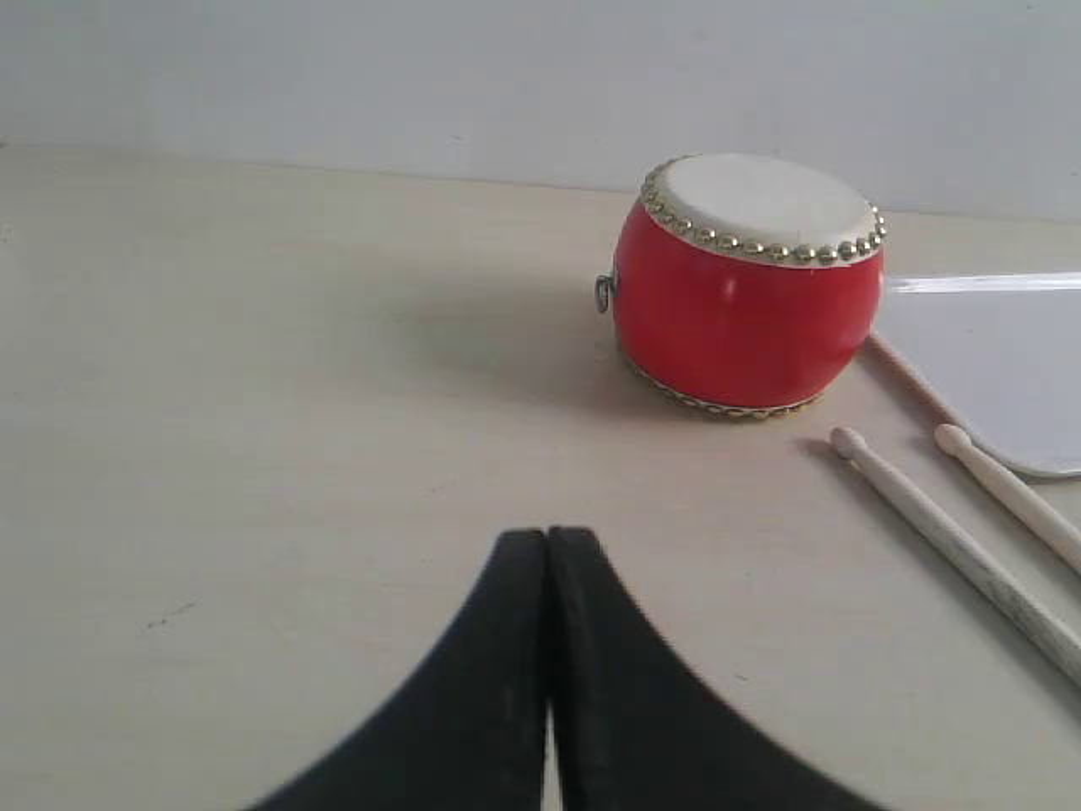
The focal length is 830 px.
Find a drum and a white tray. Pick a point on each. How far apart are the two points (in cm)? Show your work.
Drum: pixel (740, 291), depth: about 38.6 cm
White tray: pixel (988, 345), depth: about 52.0 cm
Offset in the image plane: about 18.7 cm
Depth offset = 52.0 - 38.6 = 13.4 cm
Total distance = sqrt(offset in the image plane^2 + depth offset^2) = sqrt(18.7^2 + 13.4^2) = 23.0 cm
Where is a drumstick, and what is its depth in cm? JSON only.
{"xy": [955, 544], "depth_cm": 37.3}
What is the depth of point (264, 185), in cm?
61.7
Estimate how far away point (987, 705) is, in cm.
30.9
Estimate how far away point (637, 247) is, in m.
0.418
